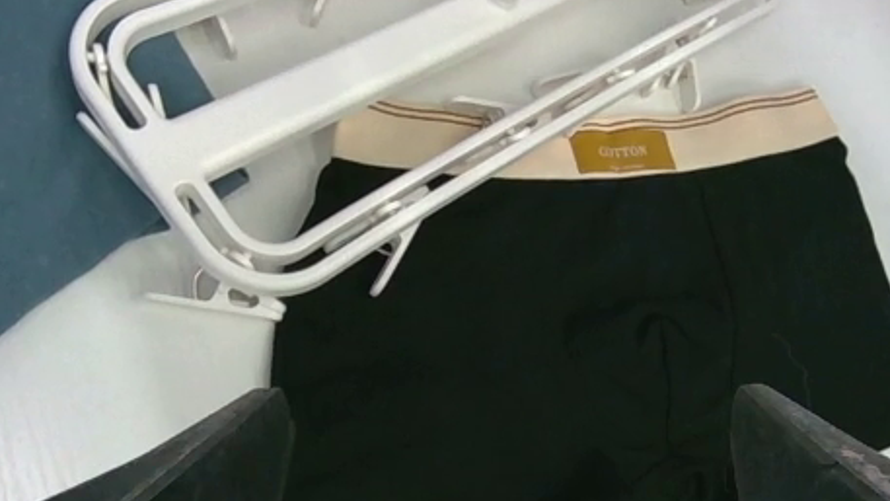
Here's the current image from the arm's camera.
<question>If the image were wrongly displayed as its mirror image, which way would one look from the waistband at <735, 123> to find the underwear at <596, 334>, left or right?</question>
<answer>right</answer>
<question>In Hebrew reading order, which of the underwear at <596, 334> or the waistband at <735, 123> would be read last?</question>
<answer>the underwear</answer>
